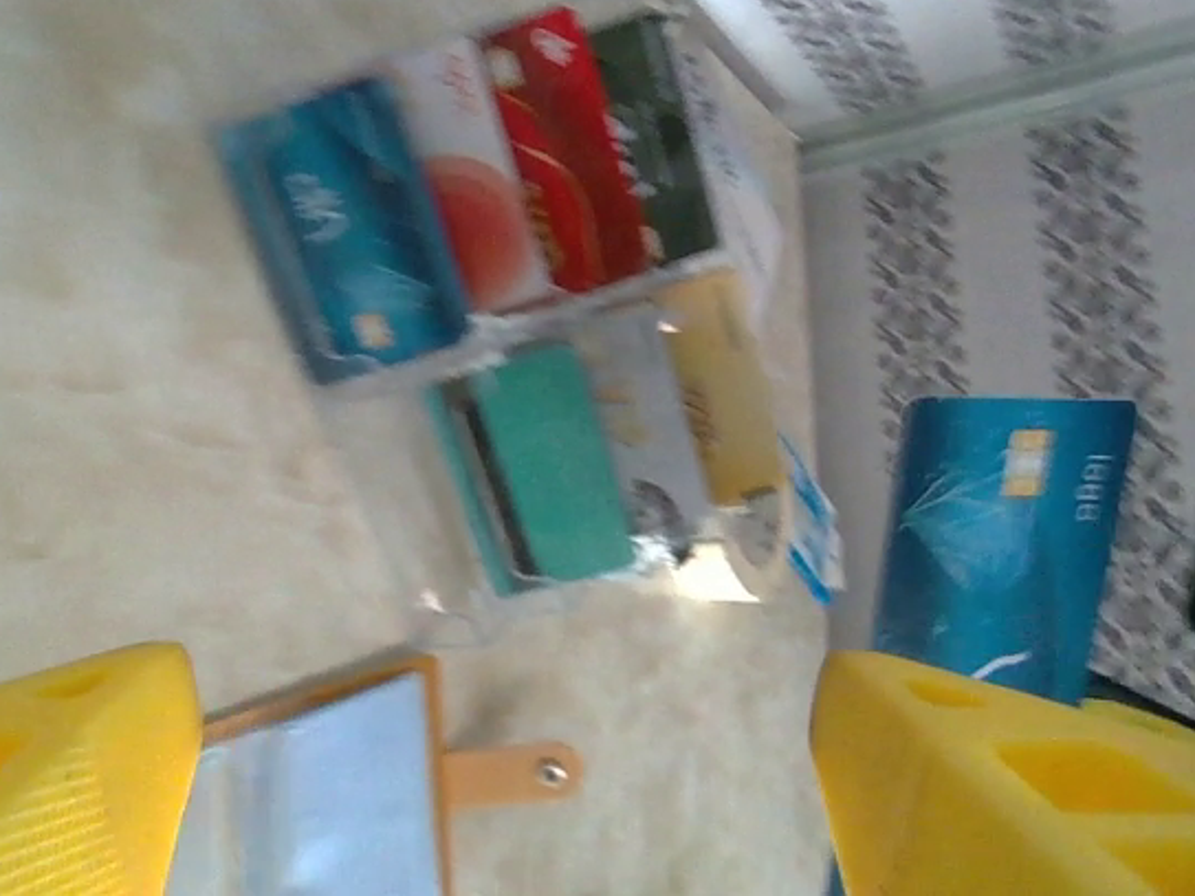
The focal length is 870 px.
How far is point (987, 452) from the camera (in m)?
0.133
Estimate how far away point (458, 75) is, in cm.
26.9
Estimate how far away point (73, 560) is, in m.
0.224
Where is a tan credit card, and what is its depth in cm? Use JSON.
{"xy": [720, 373], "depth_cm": 31.5}
